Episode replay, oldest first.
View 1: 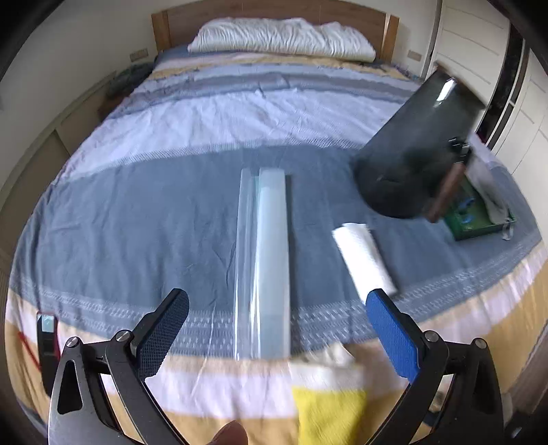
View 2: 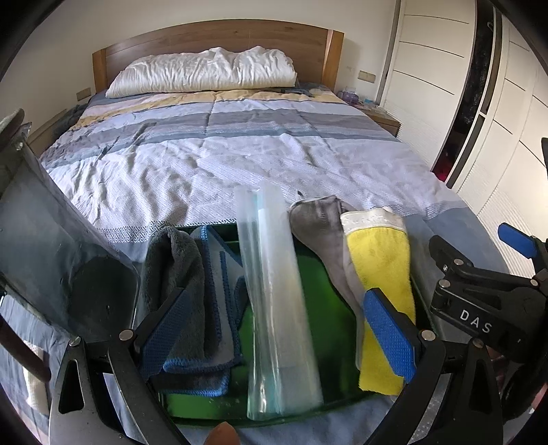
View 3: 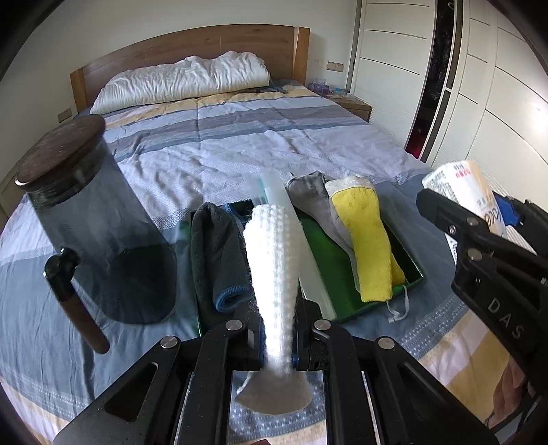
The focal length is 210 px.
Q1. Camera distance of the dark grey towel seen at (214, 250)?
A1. It's 0.247 meters away.

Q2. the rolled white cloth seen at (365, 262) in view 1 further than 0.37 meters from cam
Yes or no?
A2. No.

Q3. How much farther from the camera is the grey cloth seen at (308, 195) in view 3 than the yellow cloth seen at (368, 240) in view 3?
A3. The grey cloth seen at (308, 195) in view 3 is farther by 0.098 meters.

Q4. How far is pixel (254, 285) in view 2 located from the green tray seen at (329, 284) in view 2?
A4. I'd say 0.097 meters.

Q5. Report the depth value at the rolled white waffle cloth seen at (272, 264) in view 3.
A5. Roughly 0.085 meters from the viewpoint.

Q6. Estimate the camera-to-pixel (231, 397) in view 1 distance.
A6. I'd say 0.155 meters.

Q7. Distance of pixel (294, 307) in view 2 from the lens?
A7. It's about 0.192 meters away.

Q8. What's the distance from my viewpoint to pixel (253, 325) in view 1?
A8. It's 0.196 meters away.

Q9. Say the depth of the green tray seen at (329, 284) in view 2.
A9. 0.244 meters.

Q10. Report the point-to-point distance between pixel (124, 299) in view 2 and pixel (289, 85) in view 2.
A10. Around 1.134 meters.

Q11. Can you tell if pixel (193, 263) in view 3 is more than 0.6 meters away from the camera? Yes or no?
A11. No.

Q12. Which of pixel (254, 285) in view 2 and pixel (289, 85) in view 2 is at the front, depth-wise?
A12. Pixel (254, 285) in view 2.

